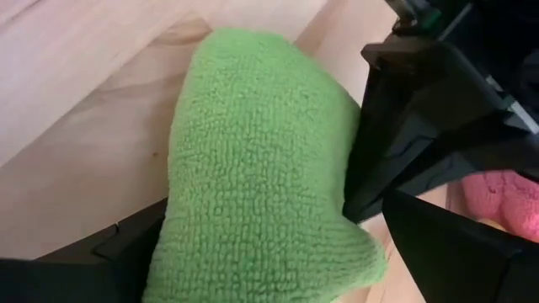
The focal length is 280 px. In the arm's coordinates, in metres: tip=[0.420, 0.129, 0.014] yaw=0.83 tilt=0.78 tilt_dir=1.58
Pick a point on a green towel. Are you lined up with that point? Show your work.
Green towel: at (261, 243)
Going straight down, the gripper lands at: (255, 198)
Error right in the picture ≈ -0.029 m, after correcting for the viewing angle (in raw pixels, the point is right of the landing spot)
Error up in the picture ≈ -0.011 m
Picture right, in the arm's axes = (cos(yaw), sin(yaw)) = (cos(0.83), sin(0.83)) = (0.675, 0.738)
Picture up, in the arm's axes = (-sin(yaw), cos(yaw)) = (-0.738, 0.675)
Move = error right × picture right + error up × picture up = -0.029 × (0.675, 0.738) + (-0.011) × (-0.738, 0.675) = (-0.011, -0.029) m
Target = tip + move = (0.420, 0.129) + (-0.011, -0.029) = (0.409, 0.100) m
Length of the move = √((-0.011)² + (-0.029)²) = 0.031 m
Lined up (within 0.02 m)? 0.031 ≥ 0.02, so no
